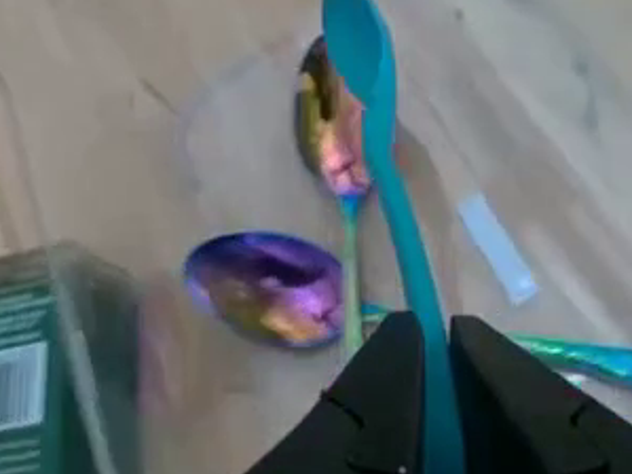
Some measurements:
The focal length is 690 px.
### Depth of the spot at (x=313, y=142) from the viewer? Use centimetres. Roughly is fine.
23 centimetres

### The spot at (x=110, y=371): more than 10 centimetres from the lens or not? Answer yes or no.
yes

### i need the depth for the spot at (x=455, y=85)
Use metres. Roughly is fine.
0.24 metres

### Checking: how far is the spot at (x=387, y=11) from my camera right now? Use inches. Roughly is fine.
10 inches

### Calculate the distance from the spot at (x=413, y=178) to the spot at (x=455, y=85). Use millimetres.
38 millimetres

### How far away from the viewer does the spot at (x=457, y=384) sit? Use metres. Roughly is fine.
0.09 metres

